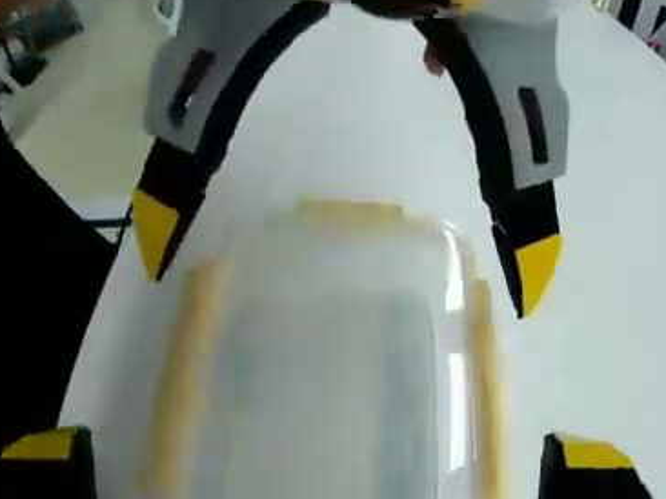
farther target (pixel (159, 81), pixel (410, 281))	pixel (410, 281)
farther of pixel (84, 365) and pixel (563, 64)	pixel (563, 64)
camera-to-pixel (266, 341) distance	10 inches
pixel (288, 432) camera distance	8 inches
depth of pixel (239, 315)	10 inches
